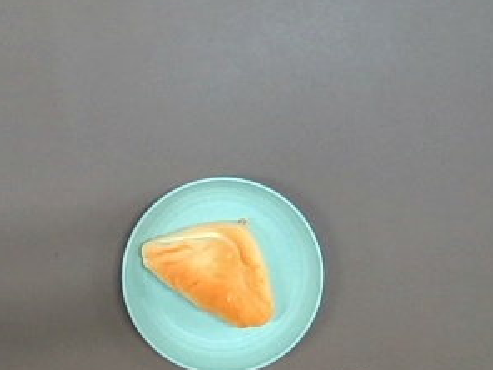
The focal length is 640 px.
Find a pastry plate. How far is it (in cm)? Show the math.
Pixel: (222, 277)
Edge pixels: (122, 275), (322, 275)
Size in pixels = 322 − 122 = 200 px
True size ≈ 19.8 cm
Distance from the camera = focal length × true size / size in pixels = 640 × 19.8 / 200 = 63.4 cm
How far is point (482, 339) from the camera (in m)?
0.656
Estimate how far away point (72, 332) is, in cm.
65.6
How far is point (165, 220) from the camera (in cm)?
63.9
